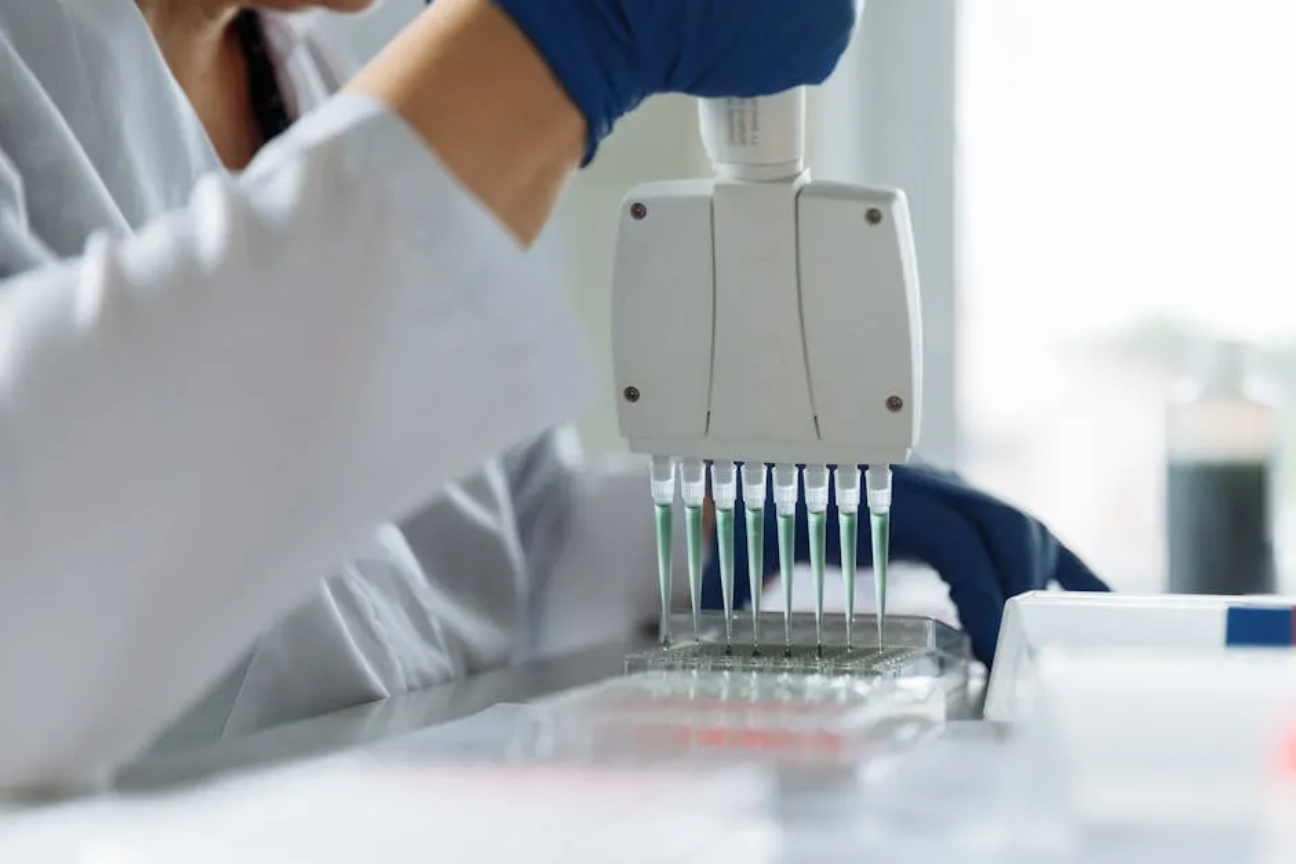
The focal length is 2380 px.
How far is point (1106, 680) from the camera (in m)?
0.564
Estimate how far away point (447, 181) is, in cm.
58.5
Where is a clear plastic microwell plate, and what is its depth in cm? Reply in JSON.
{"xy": [730, 717], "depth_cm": 61.7}
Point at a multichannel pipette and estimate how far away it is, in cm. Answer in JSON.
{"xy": [765, 342], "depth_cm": 64.5}
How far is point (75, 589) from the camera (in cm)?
56.5
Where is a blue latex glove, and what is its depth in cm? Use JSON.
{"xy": [940, 543], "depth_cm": 78.5}
